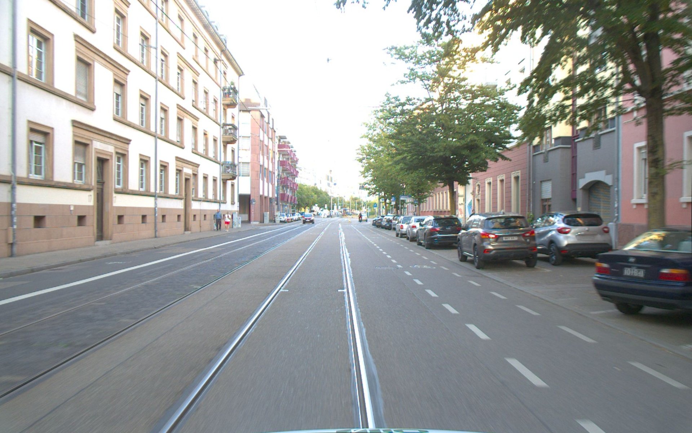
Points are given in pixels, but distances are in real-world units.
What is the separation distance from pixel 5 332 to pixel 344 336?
439 centimetres

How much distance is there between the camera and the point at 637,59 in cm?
1115

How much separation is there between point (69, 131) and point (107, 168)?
4.25 m

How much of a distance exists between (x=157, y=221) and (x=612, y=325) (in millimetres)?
28366

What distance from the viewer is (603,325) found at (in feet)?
28.3

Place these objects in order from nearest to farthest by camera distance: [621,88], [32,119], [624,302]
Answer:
[624,302] < [621,88] < [32,119]

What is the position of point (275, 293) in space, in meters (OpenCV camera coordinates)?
(-1.46, 1.47, 11.17)

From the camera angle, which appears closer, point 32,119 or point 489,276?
point 489,276

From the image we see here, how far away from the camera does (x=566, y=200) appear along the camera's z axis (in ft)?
93.7

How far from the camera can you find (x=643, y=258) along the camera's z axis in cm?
842

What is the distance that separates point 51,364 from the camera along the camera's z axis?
5956 mm

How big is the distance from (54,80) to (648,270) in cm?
2040

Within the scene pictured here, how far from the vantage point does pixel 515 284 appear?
44.8ft

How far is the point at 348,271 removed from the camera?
15.5m

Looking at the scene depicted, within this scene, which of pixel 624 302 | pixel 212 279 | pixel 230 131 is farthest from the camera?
pixel 230 131

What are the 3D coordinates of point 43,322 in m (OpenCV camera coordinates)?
(-4.29, 1.45, 8.10)

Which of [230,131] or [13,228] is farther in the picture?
[230,131]

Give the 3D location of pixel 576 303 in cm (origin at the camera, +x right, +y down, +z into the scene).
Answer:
(409, 157, 1061)

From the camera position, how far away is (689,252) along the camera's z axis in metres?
8.24

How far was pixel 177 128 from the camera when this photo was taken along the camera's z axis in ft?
121

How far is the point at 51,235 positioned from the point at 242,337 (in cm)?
1667

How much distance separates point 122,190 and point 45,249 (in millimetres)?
7260

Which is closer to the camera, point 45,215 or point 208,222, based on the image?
point 45,215
